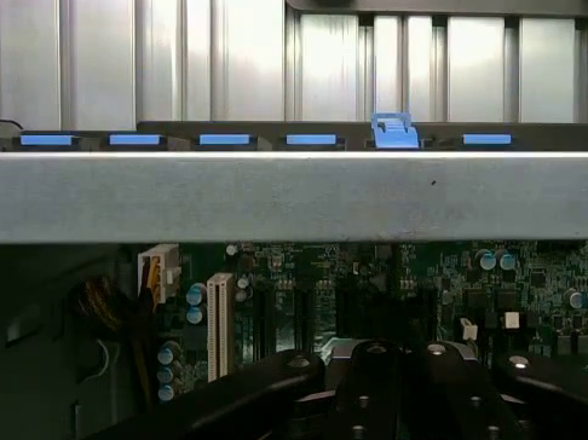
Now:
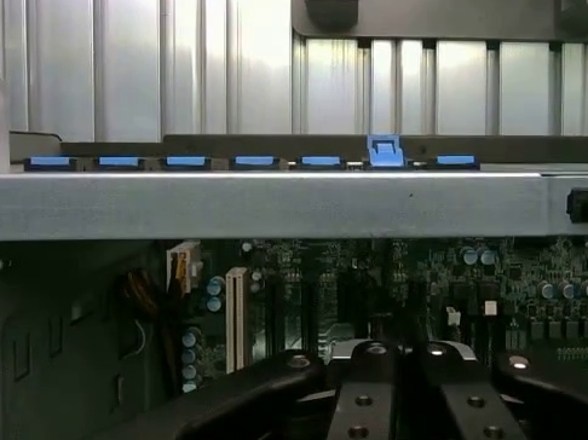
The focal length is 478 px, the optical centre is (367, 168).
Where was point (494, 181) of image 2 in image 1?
[545, 164]
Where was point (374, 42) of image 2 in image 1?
[377, 19]
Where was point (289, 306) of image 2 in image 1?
[281, 317]
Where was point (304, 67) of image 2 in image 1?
[298, 48]
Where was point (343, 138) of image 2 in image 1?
[343, 124]
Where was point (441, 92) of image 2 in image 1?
[452, 78]
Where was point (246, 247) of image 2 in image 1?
[230, 250]
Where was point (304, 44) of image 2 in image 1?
[298, 20]
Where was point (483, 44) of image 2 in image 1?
[500, 21]
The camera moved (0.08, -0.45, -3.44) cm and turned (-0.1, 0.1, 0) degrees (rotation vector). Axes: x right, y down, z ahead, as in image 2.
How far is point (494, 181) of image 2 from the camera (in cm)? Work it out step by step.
Match in image 1: (545, 164)
Lens distortion: small
Without the rotation = (545, 164) rotated by (0.1, -0.1, 0) degrees = (544, 163)
Disparity in x = 544 - 494 = 50 px
Pixels from centre = 544 - 367 = 177 px
Depth = (focal length × move right - pixels from centre × move ahead) / disparity = (478 × 0.08 - 177 × (-3.44)) / 50 = (38.24 - (-608.88)) / 50 = 647.12 / 50 = 12.9 cm
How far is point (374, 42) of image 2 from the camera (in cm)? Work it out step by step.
Match in image 1: (377, 19)
Lens distortion: small
Without the rotation = (377, 19) rotated by (0.1, -0.1, 0) degrees = (376, 18)
Disparity in y = 18 - 42 = -24 px
Pixels from centre = 18 - 168 = -150 px
Depth = (focal length × move down - pixels from centre × move ahead) / disparity = (478 × (-0.45) - (-150) × (-3.44)) / (-24) = (-215.1 - 516) / (-24) = -731.1 / (-24) = 30.5 cm
